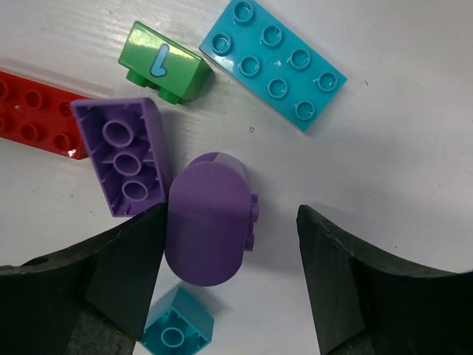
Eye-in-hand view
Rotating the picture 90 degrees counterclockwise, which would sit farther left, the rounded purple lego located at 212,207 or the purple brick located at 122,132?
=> the purple brick
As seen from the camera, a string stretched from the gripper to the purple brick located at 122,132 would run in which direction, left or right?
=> left
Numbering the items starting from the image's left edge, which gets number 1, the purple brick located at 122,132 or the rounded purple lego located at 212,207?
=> the purple brick
